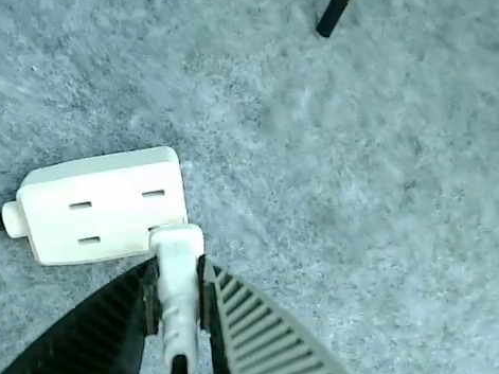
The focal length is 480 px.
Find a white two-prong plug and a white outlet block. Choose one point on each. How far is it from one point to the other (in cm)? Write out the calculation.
White two-prong plug: at (175, 254), depth ≈ 13.5 cm
White outlet block: at (100, 208), depth ≈ 14.2 cm
Offset across the image ≈ 2.6 cm
Depth offset = 14.2 - 13.5 = 0.7 cm
Total distance = sqrt(offset across the image^2 + depth offset^2) = sqrt(2.6^2 + 0.7^2) = 2.7 cm
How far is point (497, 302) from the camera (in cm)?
21.1
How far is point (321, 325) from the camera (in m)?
0.200
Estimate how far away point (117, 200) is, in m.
0.142
